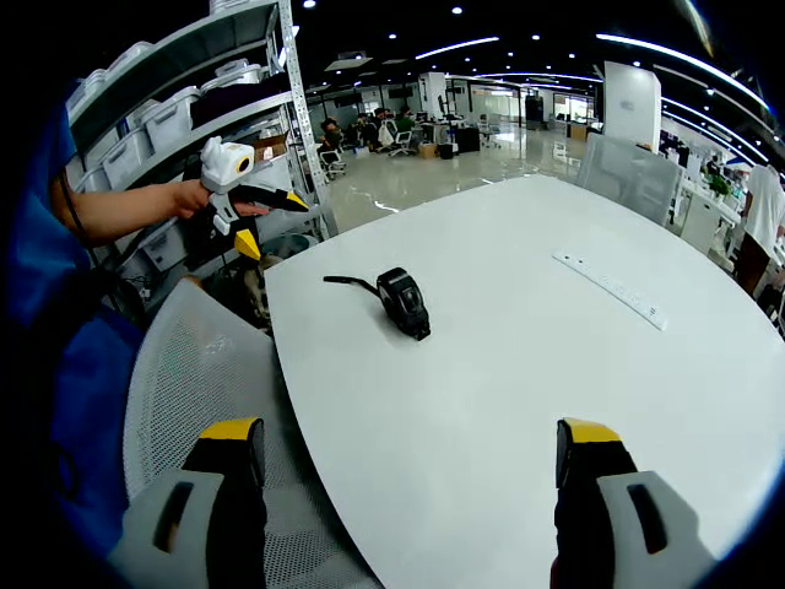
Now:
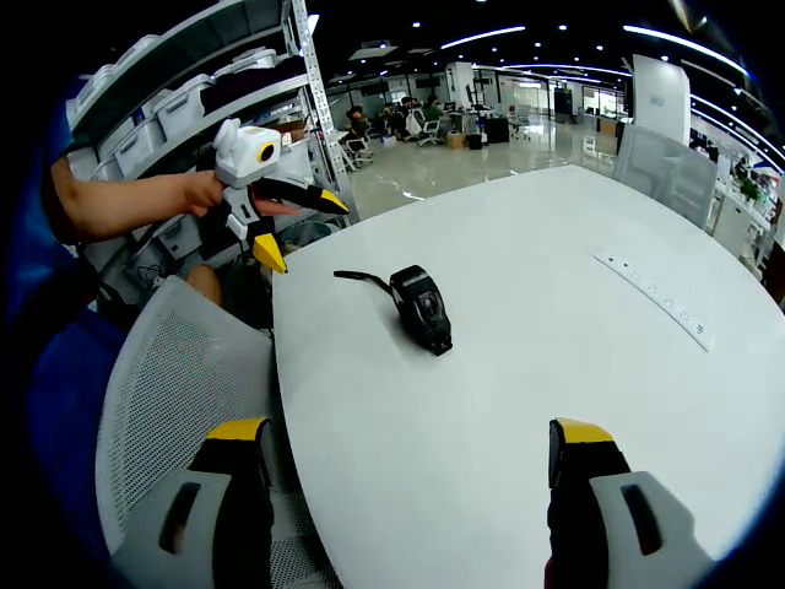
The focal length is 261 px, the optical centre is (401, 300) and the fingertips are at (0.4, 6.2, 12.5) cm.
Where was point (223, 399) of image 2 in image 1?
[233, 393]
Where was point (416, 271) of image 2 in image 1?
[398, 272]
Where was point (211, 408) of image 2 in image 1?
[224, 400]
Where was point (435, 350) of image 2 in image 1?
[417, 336]
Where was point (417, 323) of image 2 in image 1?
[401, 313]
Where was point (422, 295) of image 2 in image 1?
[405, 290]
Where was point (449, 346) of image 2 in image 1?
[428, 332]
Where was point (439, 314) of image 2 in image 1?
[419, 306]
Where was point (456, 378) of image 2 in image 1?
[436, 358]
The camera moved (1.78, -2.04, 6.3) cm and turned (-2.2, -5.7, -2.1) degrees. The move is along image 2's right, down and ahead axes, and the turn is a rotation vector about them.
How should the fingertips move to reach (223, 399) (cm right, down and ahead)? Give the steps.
In image 1: (233, 393)
Lens distortion: too large to triangulate
Estimated depth ~ 24.3 cm
Right of the camera ~ -21.3 cm
Down from the camera ~ 11.8 cm
From the fingertips = (right, down, depth) - fingertips = (-21.3, 11.8, 24.3) - (0.4, 6.2, 12.5) = (-21.7, 5.6, 11.8) cm
Between the fingers? no
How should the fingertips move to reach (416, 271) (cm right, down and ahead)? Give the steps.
In image 1: (398, 272)
Lens distortion: small
With the camera's turn undone = (398, 272) rotated by (2.2, 5.7, 2.1) degrees = (425, 262)
Shift in x = 425 - 416 = 9 px, too small to triangulate
Estimated depth ~ 31.0 cm
Right of the camera = (x - centre x) * depth / focal length = (416 - 401) * 31.0 / 261 = 1.8 cm
Down from the camera = (y - centre y) * depth / focal length = (271 - 300) * 31.0 / 261 = -3.4 cm
From the fingertips = (right, down, depth) - fingertips = (1.8, -3.4, 31.0) - (0.4, 6.2, 12.5) = (1.4, -9.6, 18.5) cm
Between the fingers? no
